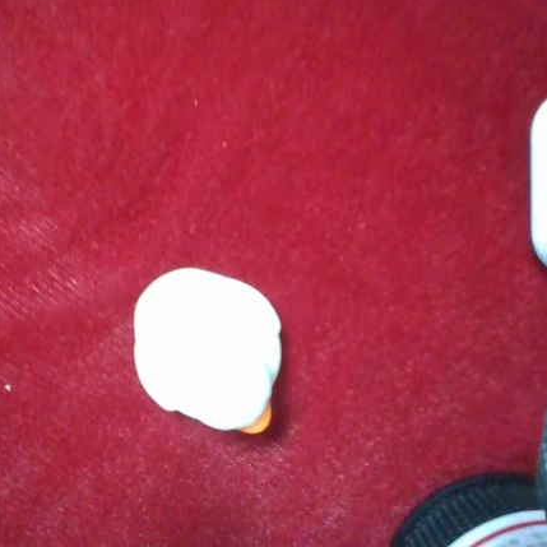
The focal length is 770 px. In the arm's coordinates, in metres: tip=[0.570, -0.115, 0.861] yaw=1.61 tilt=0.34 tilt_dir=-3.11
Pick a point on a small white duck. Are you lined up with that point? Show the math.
Small white duck: pixel (205, 365)
Going straight down, the gripper lands at: (233, 328)
Gap right in the picture: about -0.008 m
Gap up in the picture: about -0.010 m
Picture right, in the arm's axes = (cos(yaw), sin(yaw)) = (cos(1.61), sin(1.61)) = (-0.039, 0.999)
Picture up, in the arm's axes = (-sin(yaw), cos(yaw)) = (-0.999, -0.039)
Move = gap right * picture right + gap up * picture up = -0.008 * (-0.039, 0.999) + (-0.010) * (-0.999, -0.039) = (0.010, -0.008) m
New position = tip + move = (0.570, -0.115) + (0.010, -0.008) = (0.580, -0.123) m
Length of the move = sqrt(0.010^2 + (-0.008)^2) = 0.013 m
Lined up (within 0.02 m)? 0.013 < 0.02, so yes
